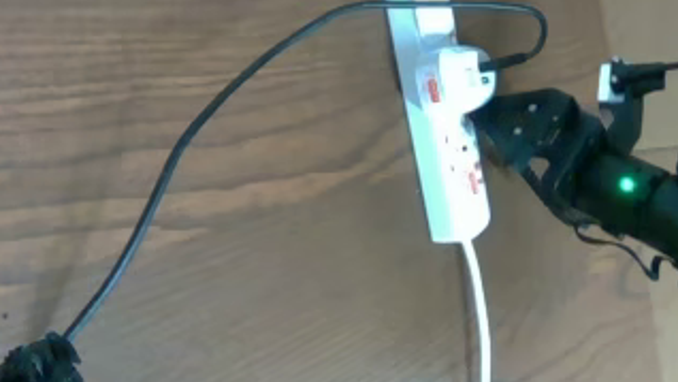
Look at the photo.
Question: is the surface at (670, 16) more distant from the lens than the surface at (295, 267)
Format: JSON
Answer: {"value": true}

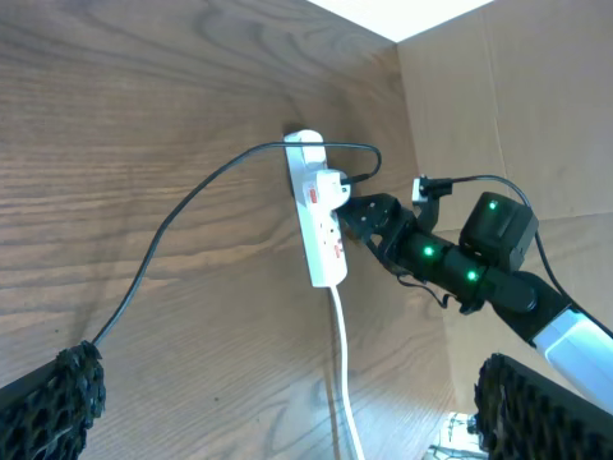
Question: is the surface at (367, 381) more distant from the lens than the surface at (489, 231)
Format: JSON
Answer: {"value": true}

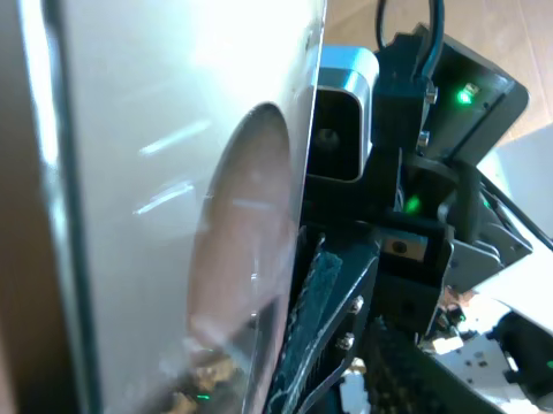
Question: is the surface at (530, 169) more distant from the lens than the surface at (536, 24)
Format: JSON
Answer: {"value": true}

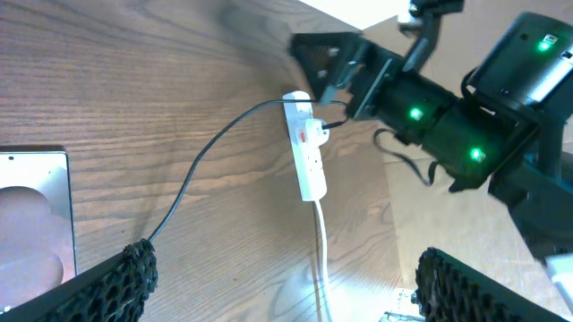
Question: is the surface at (450, 309) more distant from the lens than the surface at (109, 60)
Format: JSON
Answer: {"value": false}

